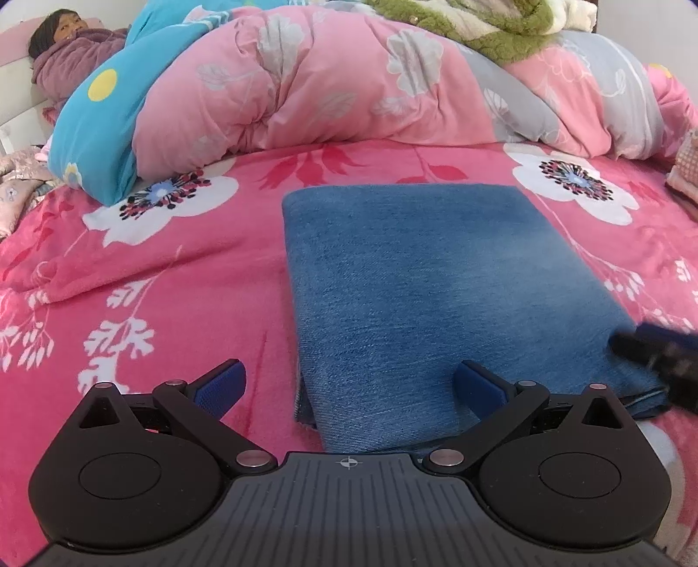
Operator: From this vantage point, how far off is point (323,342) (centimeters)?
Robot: Approx. 13.1 cm
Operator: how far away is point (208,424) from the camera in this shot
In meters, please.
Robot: Approx. 0.070 m
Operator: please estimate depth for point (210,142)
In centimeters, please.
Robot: Approx. 34.5 cm
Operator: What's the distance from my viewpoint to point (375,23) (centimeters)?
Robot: Approx. 33.6 cm
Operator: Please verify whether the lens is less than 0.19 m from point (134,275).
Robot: No
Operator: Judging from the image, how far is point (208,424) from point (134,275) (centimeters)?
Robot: Approx. 22.8 cm
